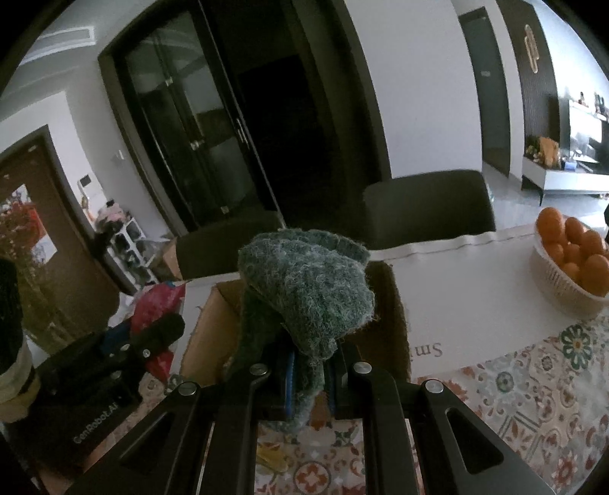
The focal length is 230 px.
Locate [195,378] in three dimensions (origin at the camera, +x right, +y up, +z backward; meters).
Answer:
(-0.128, -0.132, -0.222)

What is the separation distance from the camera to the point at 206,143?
1240 mm

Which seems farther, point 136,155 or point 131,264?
point 131,264

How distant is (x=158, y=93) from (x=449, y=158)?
183.0cm

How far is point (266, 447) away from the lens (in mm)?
248

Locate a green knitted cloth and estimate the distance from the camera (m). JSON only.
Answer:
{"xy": [308, 289], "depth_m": 0.091}

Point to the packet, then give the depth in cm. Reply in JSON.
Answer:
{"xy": [156, 305], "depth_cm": 13.3}

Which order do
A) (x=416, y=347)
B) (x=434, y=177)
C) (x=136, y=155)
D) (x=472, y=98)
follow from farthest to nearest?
(x=136, y=155)
(x=472, y=98)
(x=434, y=177)
(x=416, y=347)

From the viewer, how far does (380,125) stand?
0.982 metres

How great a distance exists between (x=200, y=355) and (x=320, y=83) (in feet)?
4.549

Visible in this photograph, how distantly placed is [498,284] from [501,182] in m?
2.523

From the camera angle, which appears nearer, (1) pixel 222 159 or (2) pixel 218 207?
(1) pixel 222 159

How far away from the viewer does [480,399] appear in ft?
0.682

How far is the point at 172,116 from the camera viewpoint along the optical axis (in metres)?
1.110

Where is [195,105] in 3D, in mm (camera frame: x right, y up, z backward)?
(-686, 954, -1068)

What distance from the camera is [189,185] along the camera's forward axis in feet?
4.732

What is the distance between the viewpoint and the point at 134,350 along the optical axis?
0.095 metres

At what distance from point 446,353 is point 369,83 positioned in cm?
114.1

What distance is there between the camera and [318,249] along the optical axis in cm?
12.5

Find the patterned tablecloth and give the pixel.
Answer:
(533, 381)
